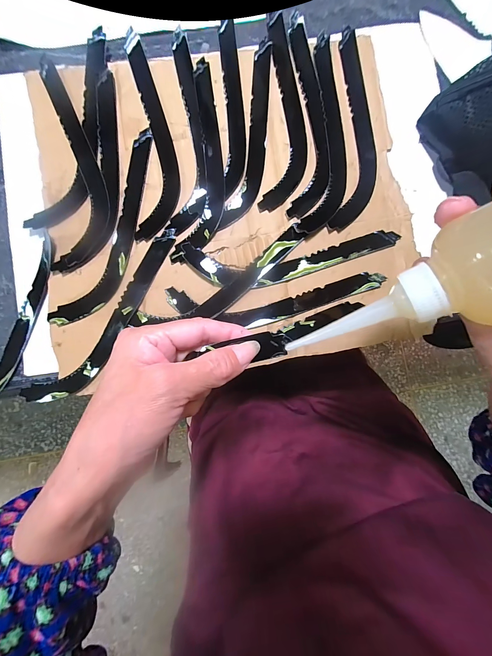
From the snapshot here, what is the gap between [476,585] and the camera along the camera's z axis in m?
0.183

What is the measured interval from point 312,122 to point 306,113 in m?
0.012

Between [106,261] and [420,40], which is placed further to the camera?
[420,40]

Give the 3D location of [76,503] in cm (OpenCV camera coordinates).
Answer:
(-8.4, 8.6, 13.8)

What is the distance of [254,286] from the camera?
278mm

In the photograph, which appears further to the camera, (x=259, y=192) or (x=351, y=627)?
(x=259, y=192)

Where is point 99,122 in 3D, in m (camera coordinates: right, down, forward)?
(-0.151, -0.211, 0.287)

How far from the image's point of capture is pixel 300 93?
0.966 ft

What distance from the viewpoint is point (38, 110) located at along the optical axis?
28.9 cm

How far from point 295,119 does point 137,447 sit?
13.16 inches

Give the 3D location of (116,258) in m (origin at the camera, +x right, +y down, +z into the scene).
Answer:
(-0.129, -0.069, 0.278)

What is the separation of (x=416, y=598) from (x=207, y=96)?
0.464m

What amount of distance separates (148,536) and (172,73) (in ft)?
4.324

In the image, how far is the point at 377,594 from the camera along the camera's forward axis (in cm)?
19.7

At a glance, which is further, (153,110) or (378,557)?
(153,110)

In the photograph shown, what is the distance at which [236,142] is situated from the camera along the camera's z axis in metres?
0.290

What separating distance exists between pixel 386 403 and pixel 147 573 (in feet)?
3.760

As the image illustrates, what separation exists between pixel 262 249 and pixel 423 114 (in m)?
0.222

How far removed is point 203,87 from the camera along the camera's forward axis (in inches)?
11.53

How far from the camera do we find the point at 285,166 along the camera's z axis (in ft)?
0.953

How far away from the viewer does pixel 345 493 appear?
291 mm

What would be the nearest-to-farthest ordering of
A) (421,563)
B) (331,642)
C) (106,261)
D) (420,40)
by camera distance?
(331,642)
(421,563)
(106,261)
(420,40)

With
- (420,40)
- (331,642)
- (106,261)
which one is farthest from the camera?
(420,40)
